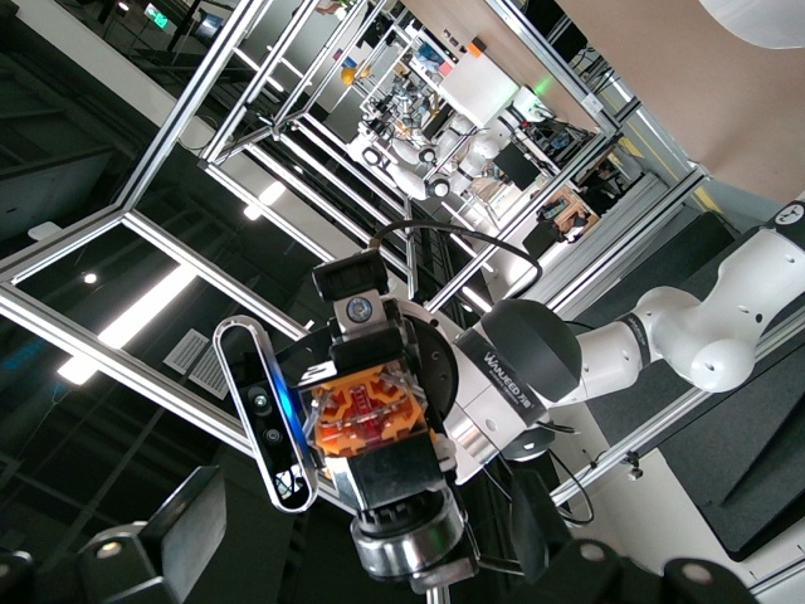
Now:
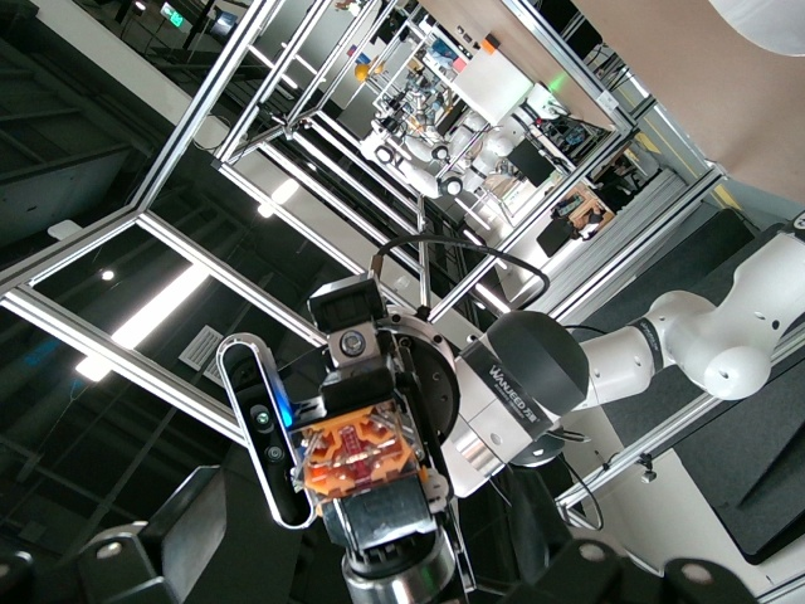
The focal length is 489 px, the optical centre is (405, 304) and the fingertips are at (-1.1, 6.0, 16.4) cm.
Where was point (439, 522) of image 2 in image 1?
[448, 483]
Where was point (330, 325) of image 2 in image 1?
[335, 294]
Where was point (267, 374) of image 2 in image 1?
[265, 356]
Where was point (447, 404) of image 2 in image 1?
[446, 383]
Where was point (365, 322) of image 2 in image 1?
[371, 290]
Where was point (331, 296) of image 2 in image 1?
[335, 266]
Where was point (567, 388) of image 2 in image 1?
[561, 373]
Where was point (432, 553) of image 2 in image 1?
[440, 513]
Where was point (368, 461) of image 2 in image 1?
[378, 420]
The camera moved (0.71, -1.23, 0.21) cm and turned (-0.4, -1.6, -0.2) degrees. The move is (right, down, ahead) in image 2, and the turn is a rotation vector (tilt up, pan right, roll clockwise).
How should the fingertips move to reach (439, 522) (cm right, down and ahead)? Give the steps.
Same point in image 1: (448, 483)
Lens distortion: small
With the camera's turn undone = (448, 483) rotated by (0.4, 1.6, 0.2) degrees = (461, 480)
Parallax in y = 480 - 522 = -42 px
Pixels from centre = 480 - 304 = 176 px
Depth = (focal length * move down - pixels from centre * move ahead) / parallax = (489 * (-1.23) - 176 * 0.21) / (-42) = (-601.47 - 36.96) / (-42) = -638.43 / (-42) = 15.2 cm
Right of the camera = (x - centre x) * depth / focal length = (439 - 405) * 15.2 / 489 = 1.1 cm
Down from the camera = (y - centre y) * depth / focal length = (522 - 304) * 15.2 / 489 = 6.8 cm
Offset = (right, down, depth) - fingertips = (1.1, 6.8, 15.2) - (-1.1, 6.0, 16.4) = (2.2, 0.8, -1.2) cm
Between the fingers? maybe
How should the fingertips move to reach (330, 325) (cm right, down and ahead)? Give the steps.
Same point in image 1: (335, 294)
Lens distortion: small
With the camera's turn undone = (335, 294) rotated by (0.4, 1.6, 0.2) degrees = (349, 290)
Parallax in y = 290 - 325 = -35 px
Pixels from centre = 290 - 304 = -14 px
Depth = (focal length * move down - pixels from centre * move ahead) / parallax = (489 * (-1.23) - (-14) * 0.21) / (-35) = (-601.47 - (-2.94)) / (-35) = -598.53 / (-35) = 17.1 cm
Right of the camera = (x - centre x) * depth / focal length = (330 - 405) * 17.1 / 489 = -2.6 cm
Down from the camera = (y - centre y) * depth / focal length = (325 - 304) * 17.1 / 489 = 0.7 cm
Offset = (right, down, depth) - fingertips = (-2.6, 0.7, 17.1) - (-1.1, 6.0, 16.4) = (-1.5, -5.3, 0.7) cm
Between the fingers? no
